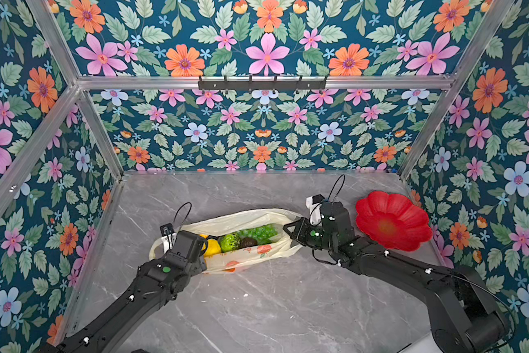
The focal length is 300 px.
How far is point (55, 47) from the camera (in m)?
0.846
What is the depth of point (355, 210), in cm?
106.6
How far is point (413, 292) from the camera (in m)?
0.536
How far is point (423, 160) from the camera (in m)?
1.155
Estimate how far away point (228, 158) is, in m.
1.221
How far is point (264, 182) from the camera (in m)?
1.204
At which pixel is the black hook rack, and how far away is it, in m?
(250, 84), 0.935 m
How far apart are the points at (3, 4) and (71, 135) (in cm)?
36.8
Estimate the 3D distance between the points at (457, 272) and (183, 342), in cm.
67.7
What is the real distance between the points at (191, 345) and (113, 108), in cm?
81.2
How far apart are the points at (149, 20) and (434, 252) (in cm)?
117.4
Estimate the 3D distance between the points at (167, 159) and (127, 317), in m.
0.821
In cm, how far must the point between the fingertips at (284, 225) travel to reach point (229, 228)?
16.3
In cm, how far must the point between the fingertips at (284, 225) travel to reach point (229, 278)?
24.5
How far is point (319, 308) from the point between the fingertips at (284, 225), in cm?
26.5
